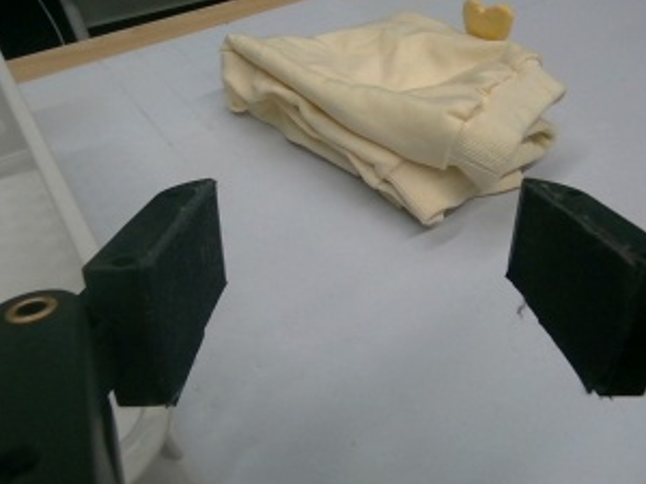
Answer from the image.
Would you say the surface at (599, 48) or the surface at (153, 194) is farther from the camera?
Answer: surface at (599, 48)
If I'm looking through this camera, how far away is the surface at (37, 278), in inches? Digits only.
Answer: 9.3
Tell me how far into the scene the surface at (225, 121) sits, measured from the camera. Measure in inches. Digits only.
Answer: 12.9
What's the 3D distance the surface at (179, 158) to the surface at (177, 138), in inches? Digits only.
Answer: 0.9
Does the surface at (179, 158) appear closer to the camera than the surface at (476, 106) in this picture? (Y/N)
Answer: N
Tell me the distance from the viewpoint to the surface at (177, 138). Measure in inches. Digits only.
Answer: 12.4
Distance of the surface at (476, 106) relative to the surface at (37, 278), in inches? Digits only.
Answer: 9.2
